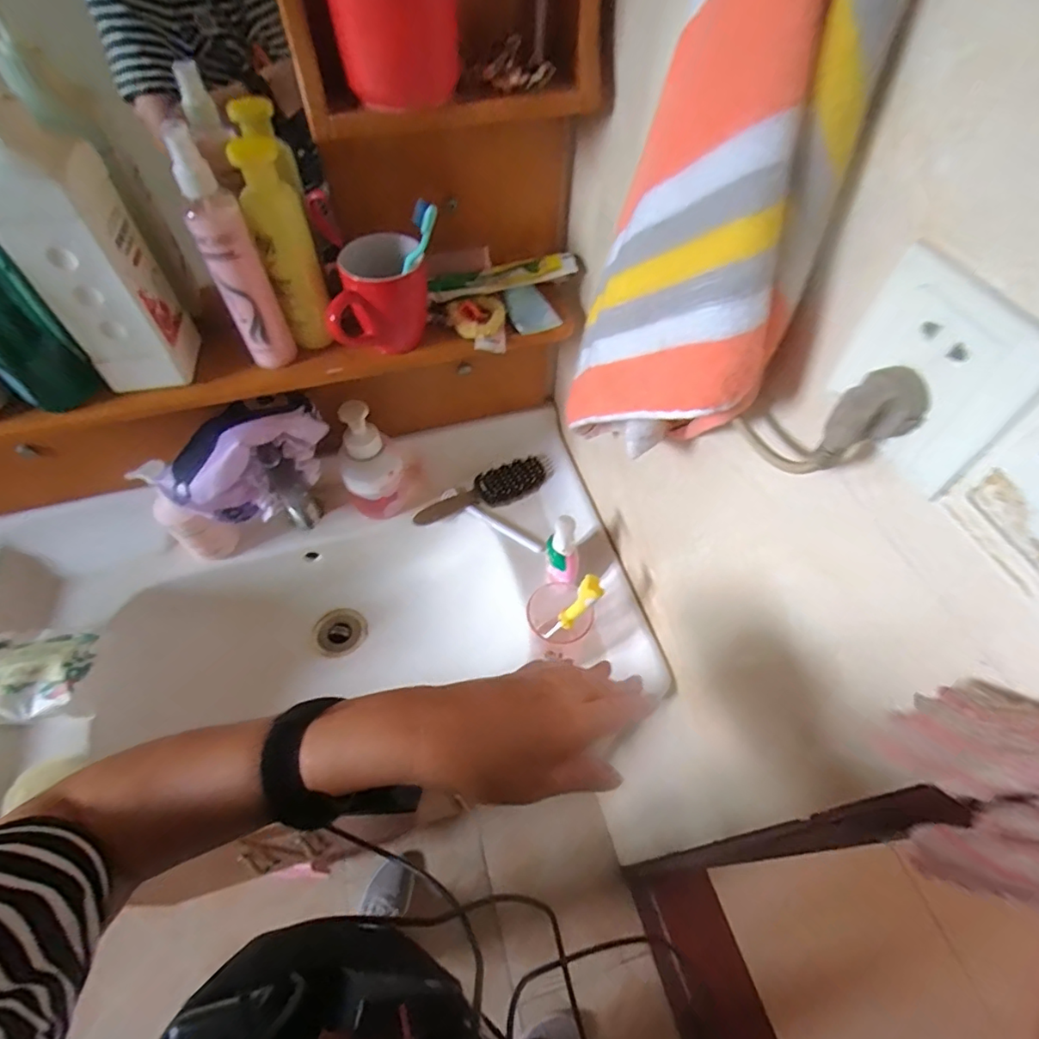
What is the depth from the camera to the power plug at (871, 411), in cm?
27.1
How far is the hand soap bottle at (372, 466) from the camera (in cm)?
75.9
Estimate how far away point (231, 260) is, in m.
0.482
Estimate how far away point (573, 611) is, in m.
0.632
